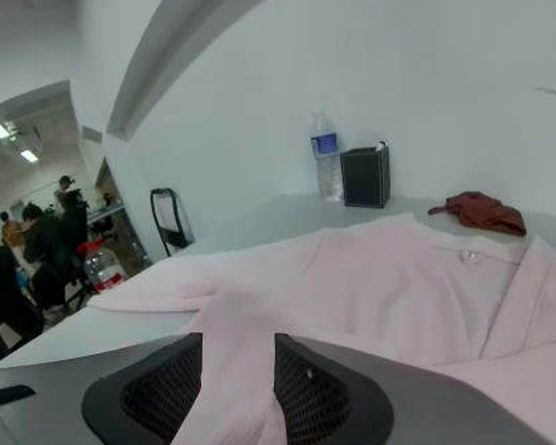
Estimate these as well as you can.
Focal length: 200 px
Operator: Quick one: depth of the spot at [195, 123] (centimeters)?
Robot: Roughly 77 cm
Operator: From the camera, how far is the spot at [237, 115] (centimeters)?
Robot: Roughly 63 cm
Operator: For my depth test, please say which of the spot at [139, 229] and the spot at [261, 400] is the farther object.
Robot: The spot at [139, 229]
